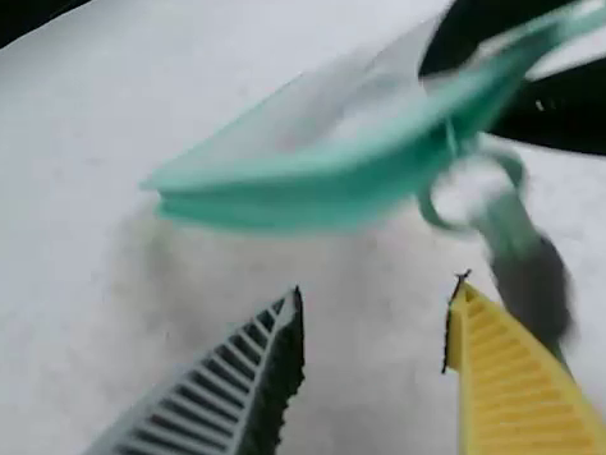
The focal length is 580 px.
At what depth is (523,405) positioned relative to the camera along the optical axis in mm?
93

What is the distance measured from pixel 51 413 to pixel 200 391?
19.9cm

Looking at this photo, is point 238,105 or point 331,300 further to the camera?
point 238,105

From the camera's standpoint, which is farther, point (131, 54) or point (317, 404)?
point (131, 54)

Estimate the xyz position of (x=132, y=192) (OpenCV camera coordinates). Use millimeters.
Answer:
(-100, -21, 345)

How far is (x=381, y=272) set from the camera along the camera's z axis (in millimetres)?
276

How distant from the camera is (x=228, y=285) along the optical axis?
288 millimetres

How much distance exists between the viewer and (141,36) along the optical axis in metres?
0.45

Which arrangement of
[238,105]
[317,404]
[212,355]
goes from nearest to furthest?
[212,355], [317,404], [238,105]

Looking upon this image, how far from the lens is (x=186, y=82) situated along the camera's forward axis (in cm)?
40.2

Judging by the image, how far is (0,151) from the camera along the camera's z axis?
39.4 cm

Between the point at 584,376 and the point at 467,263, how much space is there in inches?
2.73

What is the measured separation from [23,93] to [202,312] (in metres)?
0.26

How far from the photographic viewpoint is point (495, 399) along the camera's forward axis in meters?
0.10

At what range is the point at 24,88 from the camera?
0.43 metres

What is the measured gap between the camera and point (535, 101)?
14.4 centimetres

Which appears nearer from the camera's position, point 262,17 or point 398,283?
point 398,283

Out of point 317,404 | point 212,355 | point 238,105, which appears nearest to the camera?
point 212,355

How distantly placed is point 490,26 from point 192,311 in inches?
7.92

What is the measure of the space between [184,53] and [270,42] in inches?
2.55

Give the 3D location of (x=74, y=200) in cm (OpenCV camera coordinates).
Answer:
(-13.5, -1.7, 35.1)

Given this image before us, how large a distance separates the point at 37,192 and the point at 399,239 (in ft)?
0.73

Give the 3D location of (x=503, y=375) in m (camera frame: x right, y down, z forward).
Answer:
(0.036, 0.026, 0.103)
